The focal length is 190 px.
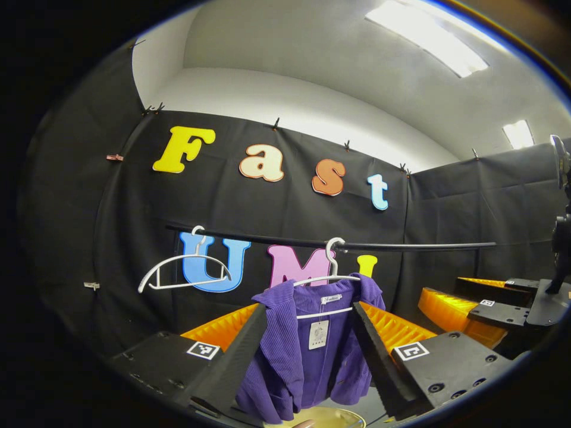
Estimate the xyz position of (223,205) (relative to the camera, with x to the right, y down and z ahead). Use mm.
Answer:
(-284, -44, 832)

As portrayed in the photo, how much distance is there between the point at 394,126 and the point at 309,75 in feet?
3.758

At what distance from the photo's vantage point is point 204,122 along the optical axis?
0.897 metres

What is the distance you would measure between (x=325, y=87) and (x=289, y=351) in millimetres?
2277

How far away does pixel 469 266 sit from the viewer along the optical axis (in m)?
0.588

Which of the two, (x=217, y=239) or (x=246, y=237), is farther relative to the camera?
(x=217, y=239)

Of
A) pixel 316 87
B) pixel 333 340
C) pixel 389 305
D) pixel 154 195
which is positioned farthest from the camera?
pixel 316 87

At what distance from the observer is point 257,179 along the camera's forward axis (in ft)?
2.967

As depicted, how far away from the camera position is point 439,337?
0.169 ft

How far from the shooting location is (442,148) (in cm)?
175.0

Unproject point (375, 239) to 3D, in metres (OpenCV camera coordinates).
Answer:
(0.502, 0.163, 0.978)

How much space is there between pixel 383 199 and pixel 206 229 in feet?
3.349

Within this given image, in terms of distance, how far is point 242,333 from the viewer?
0.095 meters

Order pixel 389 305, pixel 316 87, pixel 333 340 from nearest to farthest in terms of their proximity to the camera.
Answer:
pixel 333 340 < pixel 389 305 < pixel 316 87

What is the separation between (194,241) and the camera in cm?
76.9

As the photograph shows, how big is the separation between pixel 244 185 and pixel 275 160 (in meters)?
0.226

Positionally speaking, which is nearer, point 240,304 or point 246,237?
point 246,237

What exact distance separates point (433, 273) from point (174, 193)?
1.455 metres

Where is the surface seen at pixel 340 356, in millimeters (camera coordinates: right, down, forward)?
(126, 426, 347)

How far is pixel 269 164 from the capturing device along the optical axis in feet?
3.076

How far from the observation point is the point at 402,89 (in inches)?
51.68

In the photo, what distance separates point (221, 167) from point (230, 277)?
57.3 centimetres

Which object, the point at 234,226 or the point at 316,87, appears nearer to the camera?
the point at 234,226
